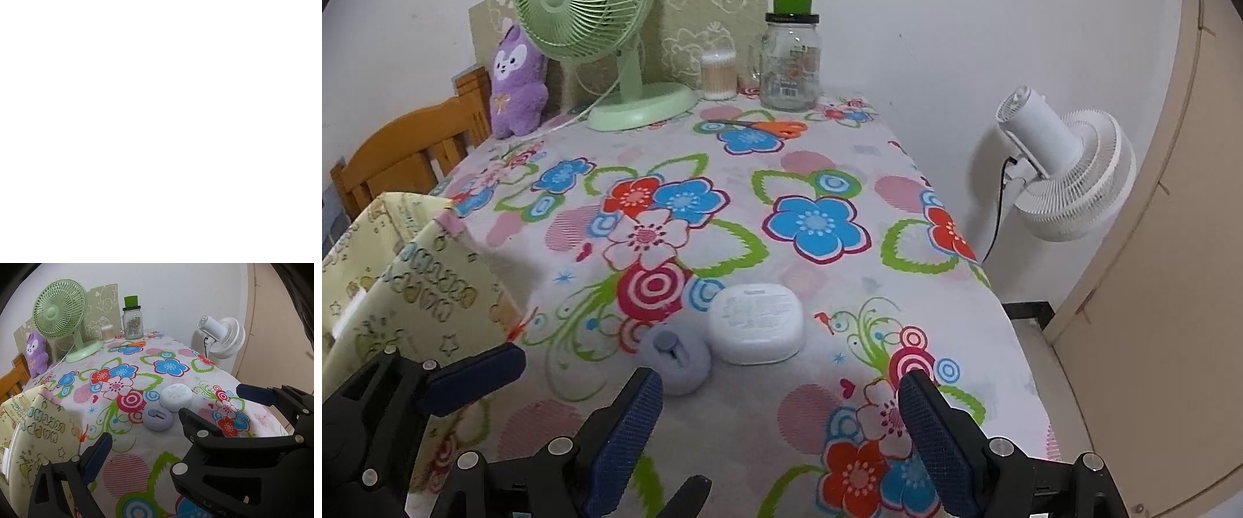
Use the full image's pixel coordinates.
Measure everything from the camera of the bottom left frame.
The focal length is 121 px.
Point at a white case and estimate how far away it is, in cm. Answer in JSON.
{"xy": [175, 398], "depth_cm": 17.4}
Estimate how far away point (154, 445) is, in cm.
14.5
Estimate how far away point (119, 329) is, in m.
0.493
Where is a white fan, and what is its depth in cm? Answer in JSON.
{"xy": [225, 338], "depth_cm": 52.1}
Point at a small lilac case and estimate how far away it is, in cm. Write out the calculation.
Pixel: (157, 419)
Opposite edges: (143, 423), (171, 414)
Apparent size = sqrt((171 - 143)^2 + (423 - 414)^2) = 29 px
Actual size ≈ 4.1 cm
Depth = focal length * actual size / apparent size = 121 * 4.1 / 29 = 17.1 cm
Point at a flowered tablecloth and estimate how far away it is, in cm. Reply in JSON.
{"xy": [125, 469], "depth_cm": 12.3}
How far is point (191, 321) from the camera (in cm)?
60.9
